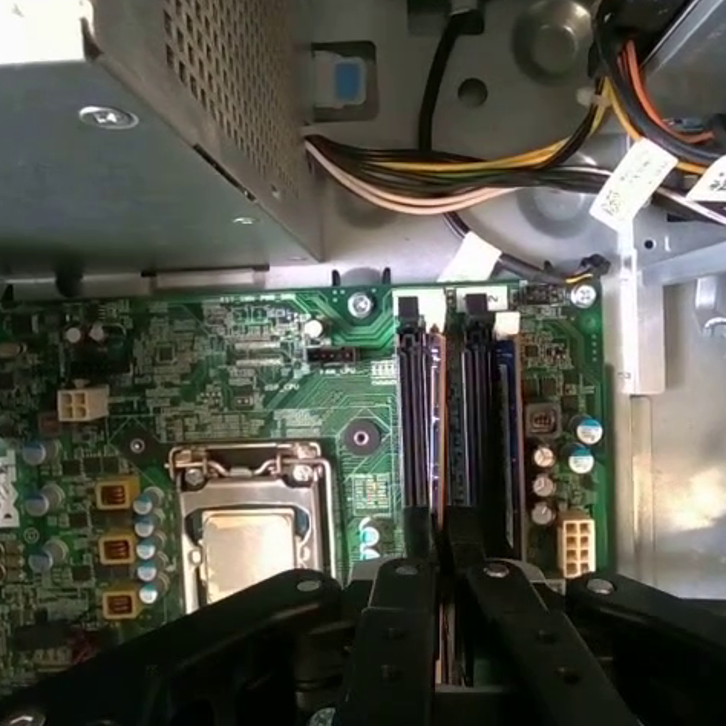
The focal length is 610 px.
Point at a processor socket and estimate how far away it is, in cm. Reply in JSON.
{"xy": [258, 500], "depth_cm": 19.7}
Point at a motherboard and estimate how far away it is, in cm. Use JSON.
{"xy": [121, 461], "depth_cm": 20.2}
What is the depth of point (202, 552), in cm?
19.9
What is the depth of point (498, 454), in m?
0.185
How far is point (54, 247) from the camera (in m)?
0.154
